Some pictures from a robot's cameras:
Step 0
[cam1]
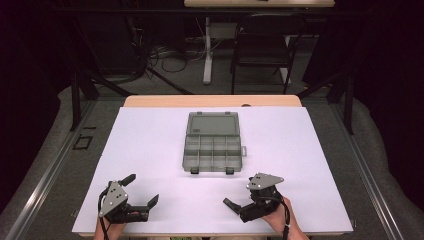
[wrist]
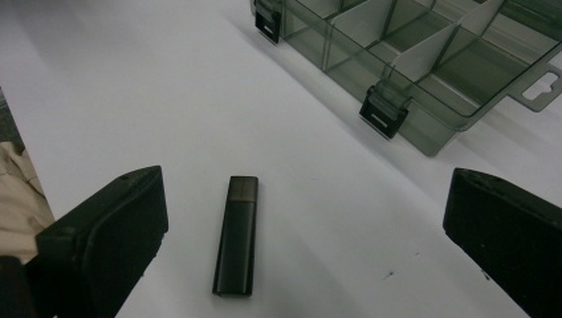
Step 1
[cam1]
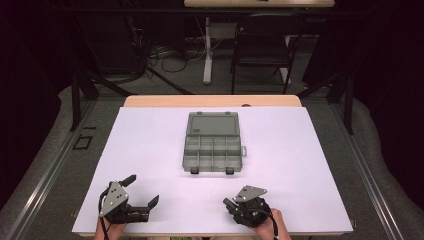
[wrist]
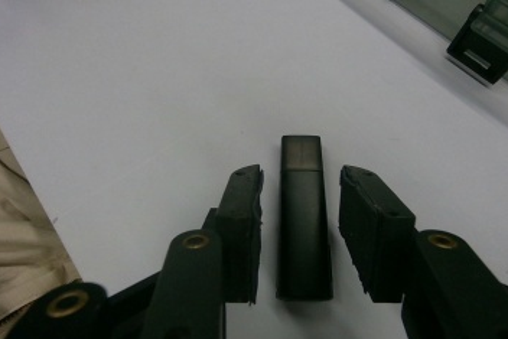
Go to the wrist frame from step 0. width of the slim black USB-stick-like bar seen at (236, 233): 1.6 cm
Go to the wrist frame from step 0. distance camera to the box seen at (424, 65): 19.3 cm
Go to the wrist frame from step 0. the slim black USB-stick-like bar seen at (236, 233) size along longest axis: 6.0 cm
